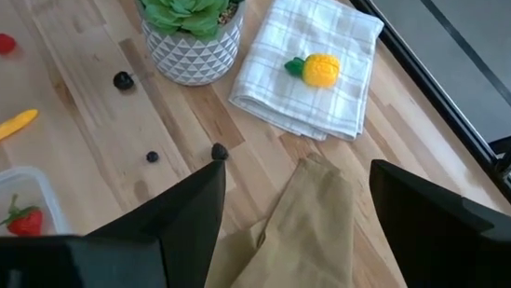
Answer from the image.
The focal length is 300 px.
**Question:** Should an alarm that triggers when the red strawberry-like berry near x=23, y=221 is right of the gripper in the camera view stay silent? Return JSON.
**Answer:** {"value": "yes"}

**Question:** With pixel x increasing to the right, is the image centre's x minus the red strawberry-like berry's x-coordinate positive or negative? Return JSON.
**Answer:** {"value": "positive"}

